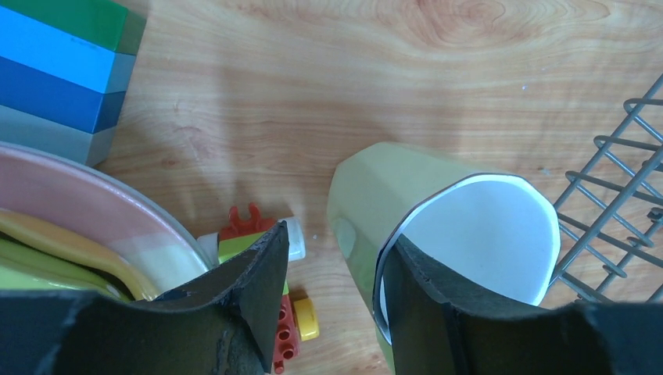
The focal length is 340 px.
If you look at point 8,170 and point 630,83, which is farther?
point 630,83

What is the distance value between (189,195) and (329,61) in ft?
0.380

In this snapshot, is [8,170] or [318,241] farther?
[318,241]

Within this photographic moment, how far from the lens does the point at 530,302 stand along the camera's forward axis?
0.144m

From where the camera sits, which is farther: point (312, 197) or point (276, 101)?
point (312, 197)

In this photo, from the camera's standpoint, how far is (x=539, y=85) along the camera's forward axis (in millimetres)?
241

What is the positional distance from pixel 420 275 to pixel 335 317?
187mm

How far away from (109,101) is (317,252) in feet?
0.490

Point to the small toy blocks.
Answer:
(285, 312)

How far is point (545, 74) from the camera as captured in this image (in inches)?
9.44

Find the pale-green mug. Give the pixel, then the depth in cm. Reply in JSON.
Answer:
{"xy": [367, 195], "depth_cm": 15.0}

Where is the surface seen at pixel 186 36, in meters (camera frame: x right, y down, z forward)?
(-0.080, -0.081, 0.176)

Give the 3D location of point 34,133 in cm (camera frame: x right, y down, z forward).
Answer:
(-13.3, -2.5, 14.7)

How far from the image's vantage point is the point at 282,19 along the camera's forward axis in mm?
186

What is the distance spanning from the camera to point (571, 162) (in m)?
0.272

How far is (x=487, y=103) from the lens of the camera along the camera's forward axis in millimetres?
235

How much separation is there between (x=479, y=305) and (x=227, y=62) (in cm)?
17.6

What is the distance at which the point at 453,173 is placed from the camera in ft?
0.401

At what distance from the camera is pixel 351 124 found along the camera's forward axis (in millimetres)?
215
